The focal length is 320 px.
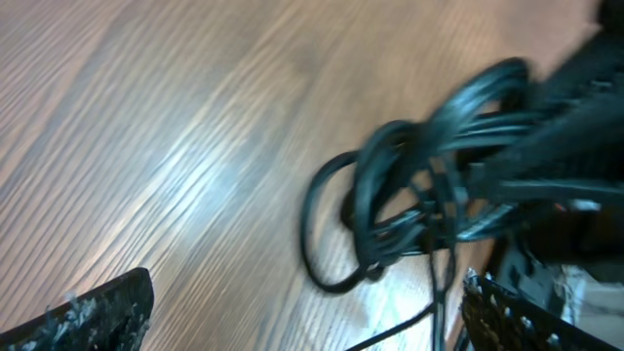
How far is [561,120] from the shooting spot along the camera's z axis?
11.2 centimetres

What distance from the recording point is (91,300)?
0.072 m

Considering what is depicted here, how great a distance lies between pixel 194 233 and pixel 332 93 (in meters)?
0.210

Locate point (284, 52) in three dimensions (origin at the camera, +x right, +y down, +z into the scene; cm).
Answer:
(-3.2, -13.8, 35.3)

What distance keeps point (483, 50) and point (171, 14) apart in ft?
1.288

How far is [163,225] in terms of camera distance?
0.971 feet

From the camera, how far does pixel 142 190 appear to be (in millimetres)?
296

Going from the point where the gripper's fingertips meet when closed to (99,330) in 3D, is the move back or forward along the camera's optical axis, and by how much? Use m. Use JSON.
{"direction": "back", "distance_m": 0.024}

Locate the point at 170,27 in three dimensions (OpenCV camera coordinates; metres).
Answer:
(-0.148, -0.153, 0.325)

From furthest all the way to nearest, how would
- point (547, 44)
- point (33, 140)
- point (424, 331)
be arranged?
1. point (547, 44)
2. point (424, 331)
3. point (33, 140)

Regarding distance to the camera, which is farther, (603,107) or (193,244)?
(193,244)

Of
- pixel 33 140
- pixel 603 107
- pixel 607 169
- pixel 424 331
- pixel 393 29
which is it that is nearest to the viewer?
pixel 603 107

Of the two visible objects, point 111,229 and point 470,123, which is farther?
point 111,229

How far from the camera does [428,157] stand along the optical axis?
0.375 ft

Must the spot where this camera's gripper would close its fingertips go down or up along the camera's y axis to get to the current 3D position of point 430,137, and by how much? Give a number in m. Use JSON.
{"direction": "up", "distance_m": 0.047}

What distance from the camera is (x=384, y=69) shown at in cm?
38.4

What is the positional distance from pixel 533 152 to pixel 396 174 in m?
0.055

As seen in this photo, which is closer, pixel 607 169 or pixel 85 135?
pixel 607 169

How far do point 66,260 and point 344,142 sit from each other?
0.285m

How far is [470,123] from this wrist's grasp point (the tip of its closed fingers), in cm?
8.0

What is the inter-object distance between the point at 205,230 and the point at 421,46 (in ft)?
1.118

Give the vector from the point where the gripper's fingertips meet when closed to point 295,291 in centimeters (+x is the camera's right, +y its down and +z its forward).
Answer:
(-1.6, 8.2, 22.3)

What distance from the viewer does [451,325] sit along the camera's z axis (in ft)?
1.167

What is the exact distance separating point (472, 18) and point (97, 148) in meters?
0.482

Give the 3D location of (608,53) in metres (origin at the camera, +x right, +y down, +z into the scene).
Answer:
(0.104, -0.043, 0.111)

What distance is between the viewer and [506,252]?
35.3 cm

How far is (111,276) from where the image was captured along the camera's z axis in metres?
0.279
